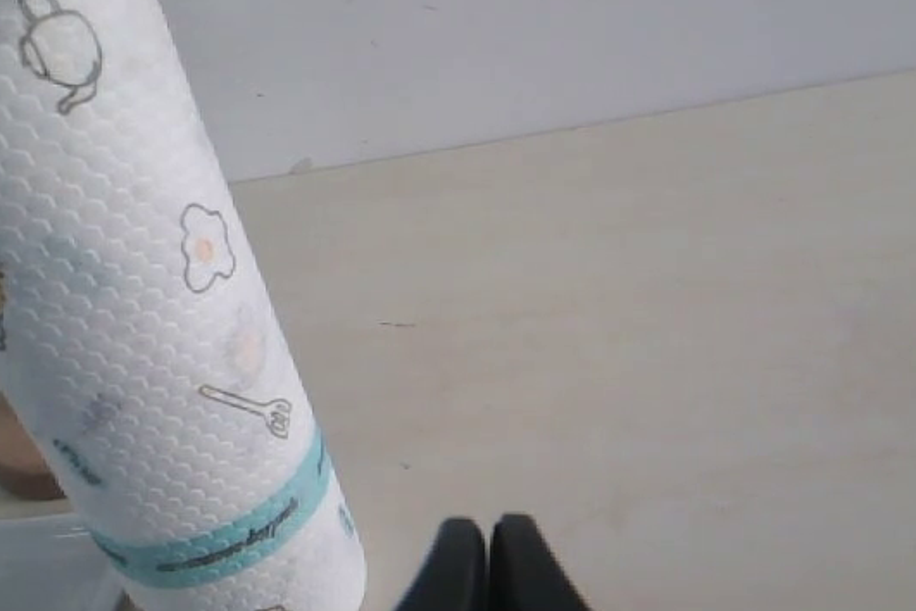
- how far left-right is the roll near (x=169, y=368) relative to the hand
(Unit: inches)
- 3.5 in to the left.
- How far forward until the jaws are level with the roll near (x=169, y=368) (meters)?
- Approximately 0.121 m.
